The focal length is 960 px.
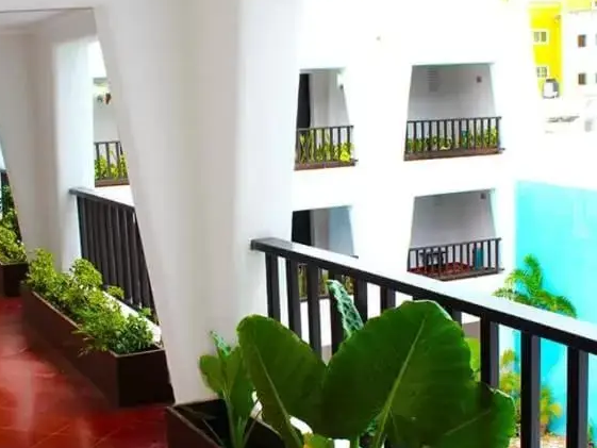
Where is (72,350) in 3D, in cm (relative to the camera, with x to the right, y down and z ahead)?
(-161, 90, 671)

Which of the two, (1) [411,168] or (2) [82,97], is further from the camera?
(1) [411,168]

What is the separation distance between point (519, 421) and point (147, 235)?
2.29 metres

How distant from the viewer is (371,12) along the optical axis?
15.1 m

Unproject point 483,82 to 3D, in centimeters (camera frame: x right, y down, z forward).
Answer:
(342, -263, 1815)

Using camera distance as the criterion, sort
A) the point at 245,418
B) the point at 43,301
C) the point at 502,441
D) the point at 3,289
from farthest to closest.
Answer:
1. the point at 3,289
2. the point at 43,301
3. the point at 245,418
4. the point at 502,441

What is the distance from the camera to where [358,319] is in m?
3.59

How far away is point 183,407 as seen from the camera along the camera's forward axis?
15.9ft

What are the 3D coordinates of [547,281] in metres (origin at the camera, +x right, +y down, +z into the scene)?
(4.21, 0.98, 16.60)

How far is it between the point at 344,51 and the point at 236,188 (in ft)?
36.1

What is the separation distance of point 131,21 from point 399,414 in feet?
8.50

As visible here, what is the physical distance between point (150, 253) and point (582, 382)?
2710 millimetres

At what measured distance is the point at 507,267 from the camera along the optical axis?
57.4 feet

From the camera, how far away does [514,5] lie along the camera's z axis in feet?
56.5

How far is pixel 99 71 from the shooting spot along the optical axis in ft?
45.6

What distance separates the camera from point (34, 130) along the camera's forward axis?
8.76m

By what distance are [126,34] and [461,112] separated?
14.5 meters

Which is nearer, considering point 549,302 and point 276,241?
point 276,241

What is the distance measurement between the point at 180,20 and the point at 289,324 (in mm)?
1644

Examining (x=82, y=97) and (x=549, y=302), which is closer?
(x=82, y=97)

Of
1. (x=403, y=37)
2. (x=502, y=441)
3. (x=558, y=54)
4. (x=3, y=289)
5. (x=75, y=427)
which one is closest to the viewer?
(x=502, y=441)

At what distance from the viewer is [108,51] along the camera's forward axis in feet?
15.8

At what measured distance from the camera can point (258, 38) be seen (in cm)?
448
